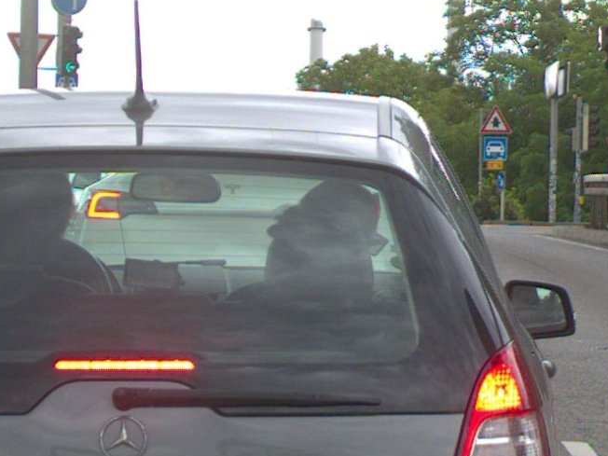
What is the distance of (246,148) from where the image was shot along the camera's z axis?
5.82m

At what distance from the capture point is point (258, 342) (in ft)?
20.3

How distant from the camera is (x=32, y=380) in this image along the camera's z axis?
624 cm

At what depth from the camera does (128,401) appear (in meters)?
5.76

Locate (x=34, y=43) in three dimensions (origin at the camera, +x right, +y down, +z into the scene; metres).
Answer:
(-4.55, -3.09, 54.08)

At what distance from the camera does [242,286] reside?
18.9ft

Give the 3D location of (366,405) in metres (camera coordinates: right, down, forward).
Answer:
(0.11, 0.32, 5.86)

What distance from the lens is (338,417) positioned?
589cm

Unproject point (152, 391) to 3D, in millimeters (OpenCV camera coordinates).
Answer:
(-275, 293, 5807)

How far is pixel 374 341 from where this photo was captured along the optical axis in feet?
20.2

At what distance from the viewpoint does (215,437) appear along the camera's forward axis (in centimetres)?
571

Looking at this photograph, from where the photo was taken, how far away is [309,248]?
19.6 ft
